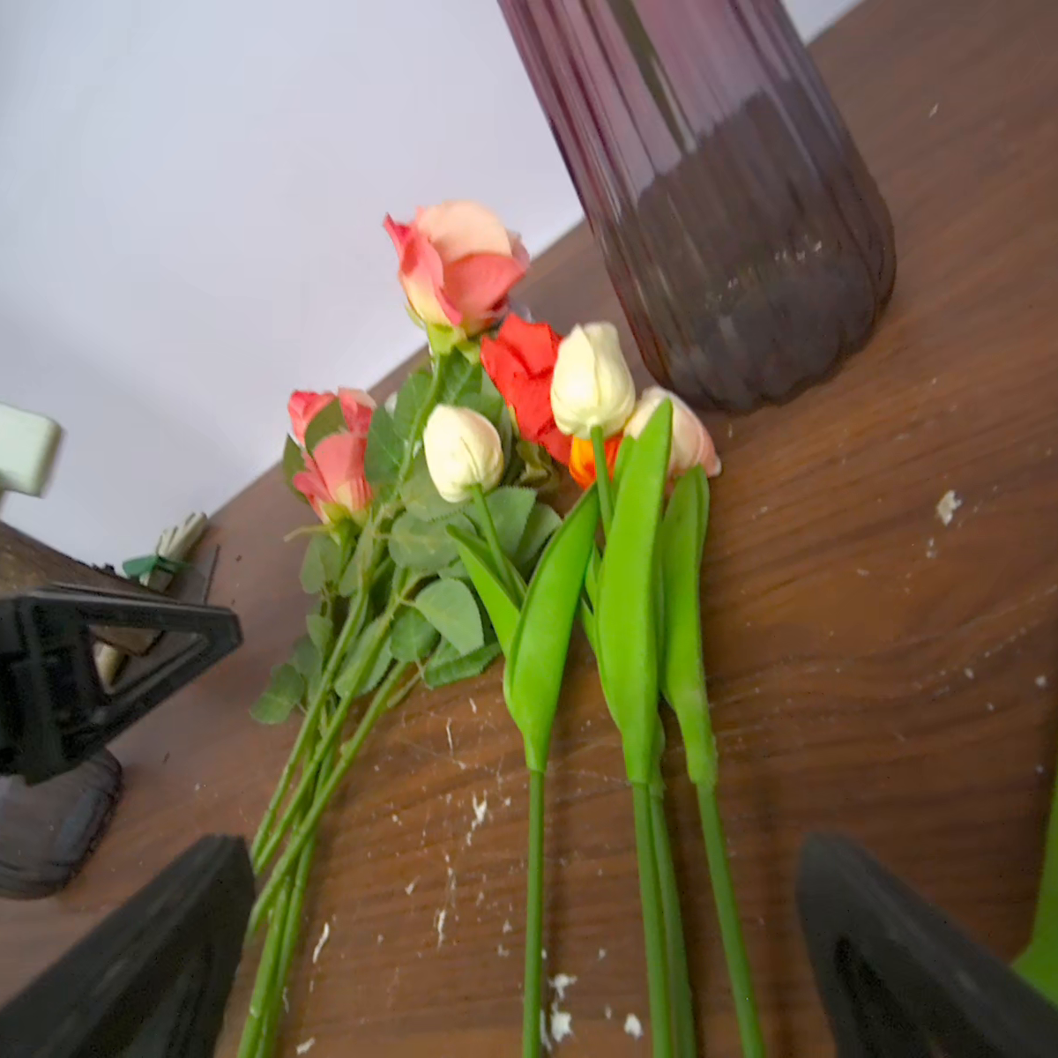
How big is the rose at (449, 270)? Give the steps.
Actual size ≈ 6.7 cm
Edges: (402, 284), (525, 249)
Size in the image = √((525 − 402)² + (284 − 249)²) = 128 px
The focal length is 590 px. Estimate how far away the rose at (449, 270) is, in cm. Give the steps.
Distance = focal length × actual size / size in the image = 590 × 6.7 / 128 = 30.9 cm
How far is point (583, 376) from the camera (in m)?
0.24
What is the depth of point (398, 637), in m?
0.30
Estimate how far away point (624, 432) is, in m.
0.24
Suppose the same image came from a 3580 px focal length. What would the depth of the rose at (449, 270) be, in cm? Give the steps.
Distance = focal length × actual size / size in the image = 3580 × 6.7 / 128 = 187.4 cm
